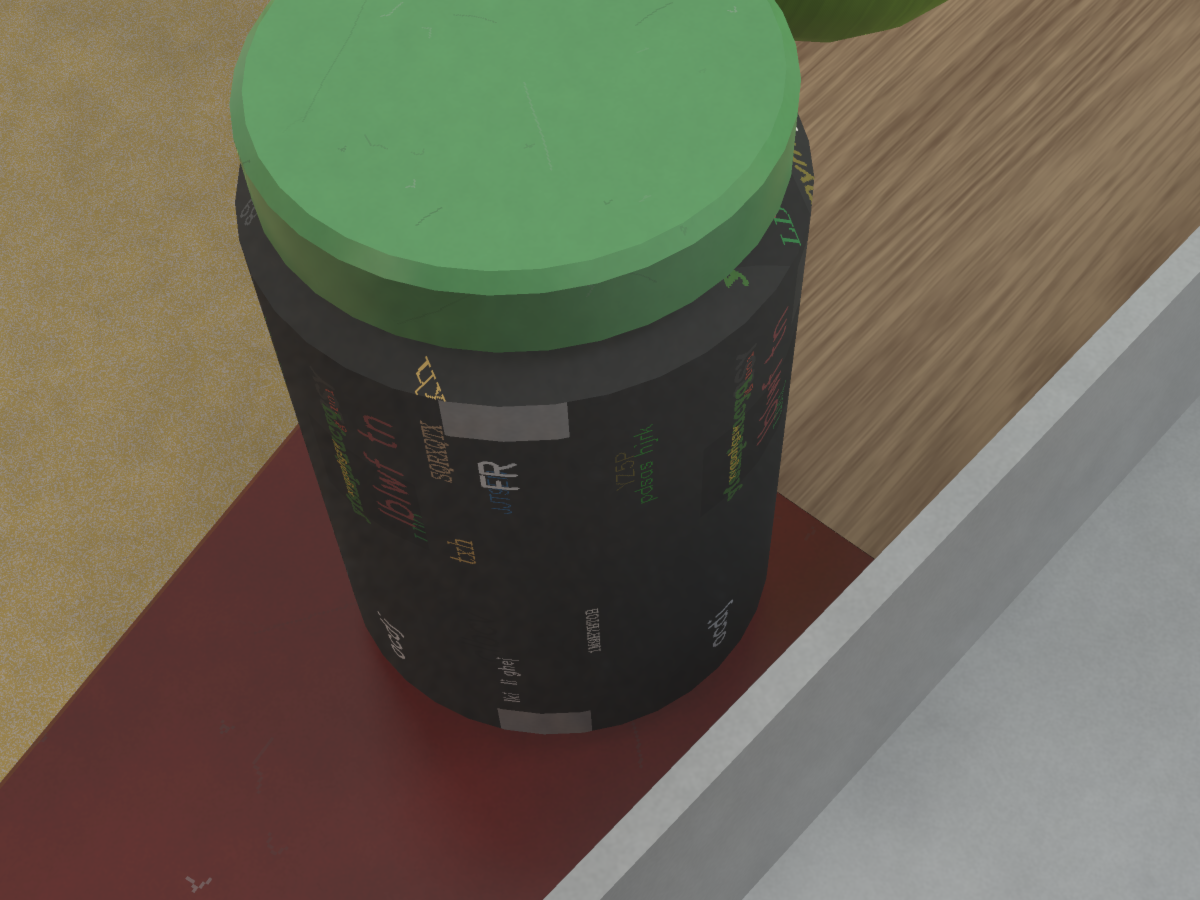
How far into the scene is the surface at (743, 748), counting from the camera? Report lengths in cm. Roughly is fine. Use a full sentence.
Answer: The z-distance from the camera to the surface at (743, 748) is 21 cm.
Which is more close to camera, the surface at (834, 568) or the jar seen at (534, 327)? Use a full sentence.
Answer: From the camera's viewpoint, the closer of the surface at (834, 568) and the jar seen at (534, 327) is the jar seen at (534, 327).
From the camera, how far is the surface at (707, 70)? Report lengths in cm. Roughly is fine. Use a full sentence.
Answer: From the lens, the surface at (707, 70) is about 20 cm away.
